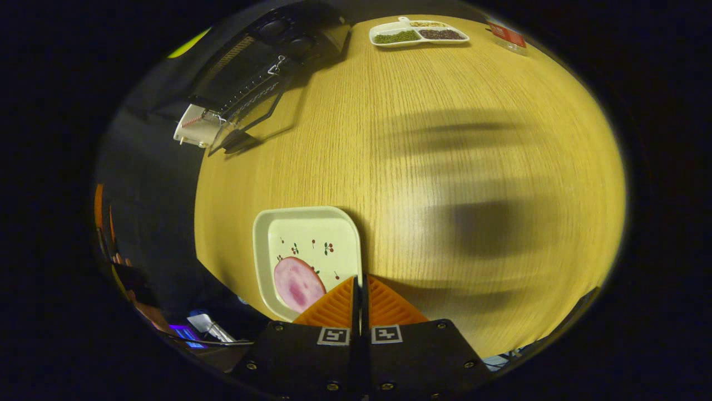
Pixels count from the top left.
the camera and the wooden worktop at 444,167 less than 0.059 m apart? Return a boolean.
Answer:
False
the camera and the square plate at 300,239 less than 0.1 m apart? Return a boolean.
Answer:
False
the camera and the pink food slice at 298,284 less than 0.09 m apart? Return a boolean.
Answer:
False
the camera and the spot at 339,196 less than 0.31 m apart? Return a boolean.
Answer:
True
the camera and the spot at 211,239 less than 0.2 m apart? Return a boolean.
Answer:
False
